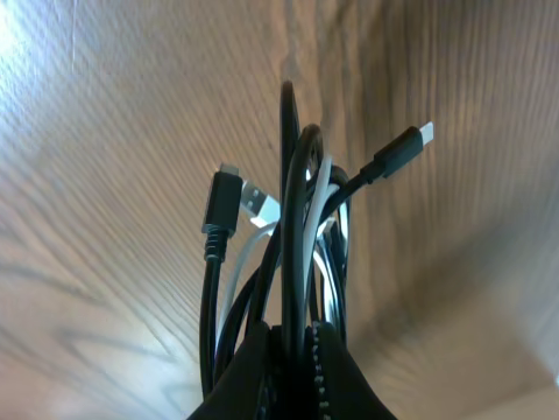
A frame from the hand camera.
For point (124, 315) versus point (43, 42), closer to the camera is point (43, 42).
For point (550, 85) versus point (234, 378), closer to the camera is point (234, 378).
For point (396, 329) versus point (217, 130), closer to the camera is point (217, 130).
The estimated distance from point (550, 85) to point (396, 329) is 292 millimeters.
Point (65, 246) is at a depth of 249 millimeters.
